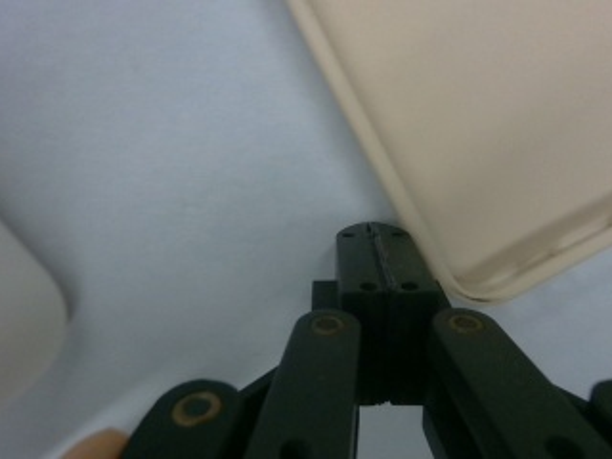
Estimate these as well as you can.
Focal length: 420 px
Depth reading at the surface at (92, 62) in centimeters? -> 10.2
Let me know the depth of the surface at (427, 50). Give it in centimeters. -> 9.7
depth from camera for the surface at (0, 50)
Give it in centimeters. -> 10.2
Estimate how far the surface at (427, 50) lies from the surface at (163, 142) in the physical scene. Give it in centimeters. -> 6.8
